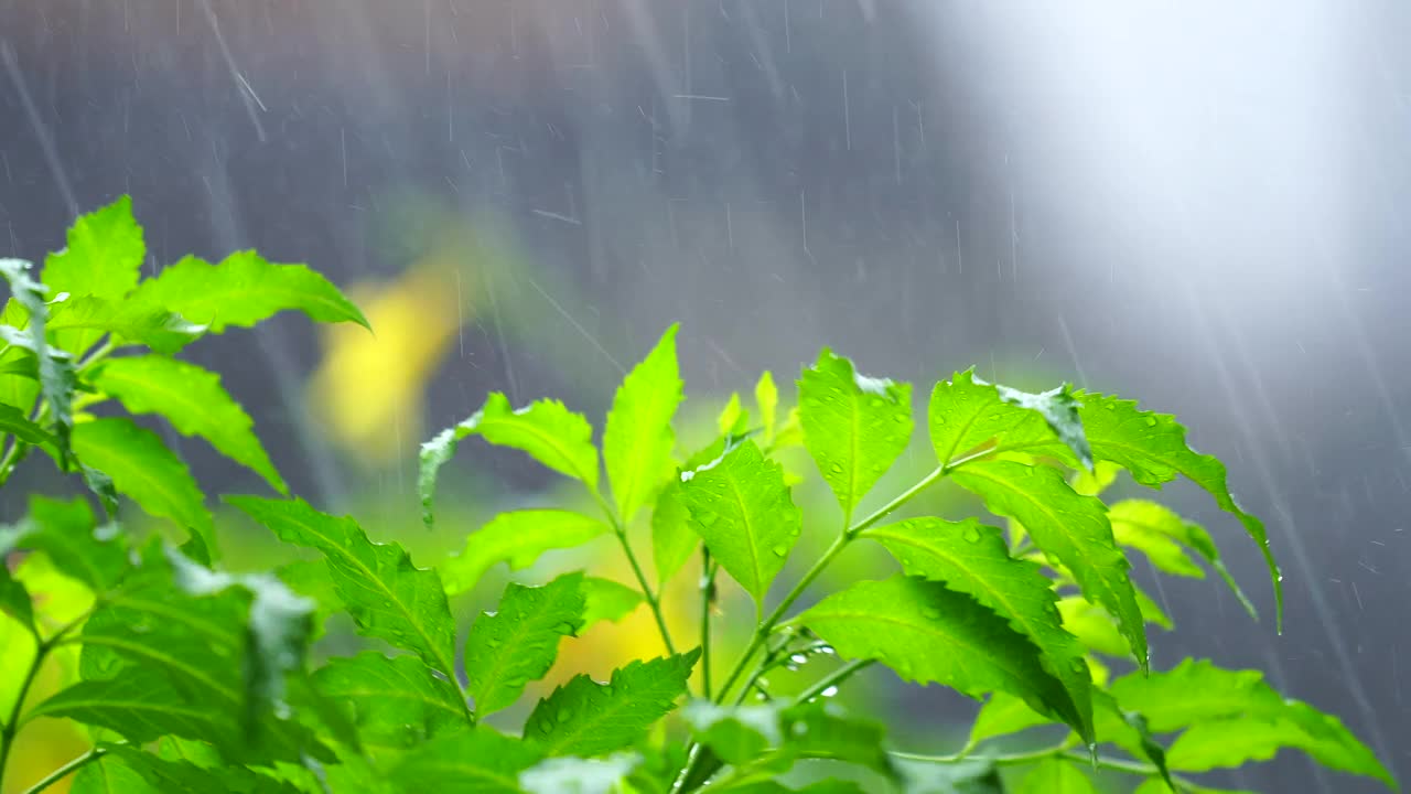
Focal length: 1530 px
**How far away does the wet leaf located at (1063, 533) sit from the point where this was shot (inches)? Answer in a sentence.**
The distance between the lens and the wet leaf located at (1063, 533) is 14.0 inches.

**I want to know how far the curved leaf located at (1239, 719) is from the camera. In inches, please. Answer in a sentence.**
Seen from the camera, the curved leaf located at (1239, 719) lies at a depth of 17.1 inches.

**Which object, the green leaf located at (935, 639) or the plant stem located at (1043, 757), has more distance to the camera? Answer in a sentence.**
Of the green leaf located at (935, 639) and the plant stem located at (1043, 757), the more remote from the camera is the plant stem.

**Looking at this photo, what's the depth of point (1117, 439) (inches)? Answer in a sentence.**
Point (1117, 439) sits 13.6 inches from the camera.

**From the camera, how far is point (1138, 449) (inches)? Answer in a sentence.**
Point (1138, 449) lies at roughly 13.6 inches from the camera.

